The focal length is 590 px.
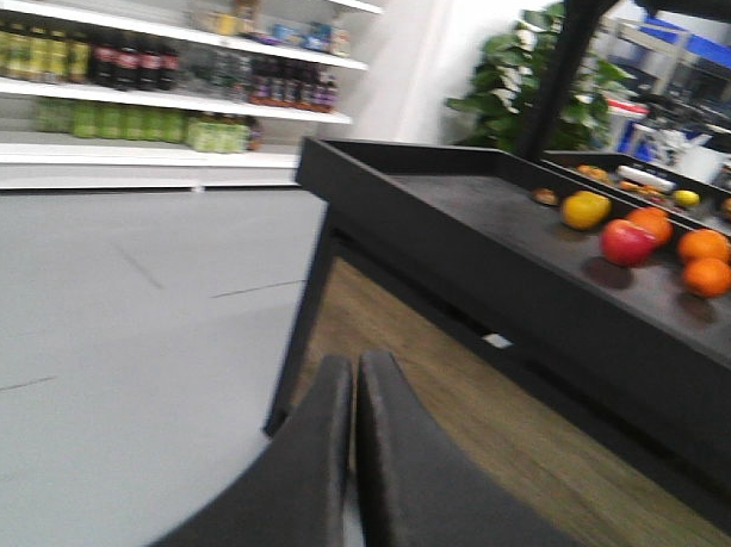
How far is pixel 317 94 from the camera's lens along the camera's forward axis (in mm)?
3152

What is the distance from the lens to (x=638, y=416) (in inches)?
32.15

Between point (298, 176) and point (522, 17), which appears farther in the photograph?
point (522, 17)

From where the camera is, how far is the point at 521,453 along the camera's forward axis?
986 mm

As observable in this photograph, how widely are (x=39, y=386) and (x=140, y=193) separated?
1.409 metres

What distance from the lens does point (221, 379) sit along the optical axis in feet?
5.341

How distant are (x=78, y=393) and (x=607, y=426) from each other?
3.893 ft

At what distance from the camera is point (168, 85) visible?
272.9cm

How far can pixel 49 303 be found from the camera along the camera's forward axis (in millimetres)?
1734

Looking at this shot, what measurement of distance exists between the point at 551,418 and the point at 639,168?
1419 mm

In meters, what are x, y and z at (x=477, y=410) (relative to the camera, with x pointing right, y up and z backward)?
(0.193, -0.237, -1.038)

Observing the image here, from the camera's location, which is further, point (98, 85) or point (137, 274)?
point (98, 85)

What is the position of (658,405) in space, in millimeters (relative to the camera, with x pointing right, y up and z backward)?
(369, -166, -763)

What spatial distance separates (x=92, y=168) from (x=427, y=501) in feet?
8.896

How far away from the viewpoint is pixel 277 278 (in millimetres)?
2264

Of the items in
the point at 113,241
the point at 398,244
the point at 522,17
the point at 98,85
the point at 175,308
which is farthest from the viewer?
the point at 522,17

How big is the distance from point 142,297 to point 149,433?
624 mm

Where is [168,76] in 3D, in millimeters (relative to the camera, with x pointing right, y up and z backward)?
(-917, 918, -2708)

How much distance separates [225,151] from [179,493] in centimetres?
204.0

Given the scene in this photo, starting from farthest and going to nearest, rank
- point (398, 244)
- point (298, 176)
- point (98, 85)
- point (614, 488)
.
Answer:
1. point (98, 85)
2. point (298, 176)
3. point (398, 244)
4. point (614, 488)

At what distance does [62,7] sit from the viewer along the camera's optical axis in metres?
2.218

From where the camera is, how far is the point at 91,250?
207.6 cm

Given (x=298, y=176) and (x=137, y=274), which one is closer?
(x=298, y=176)
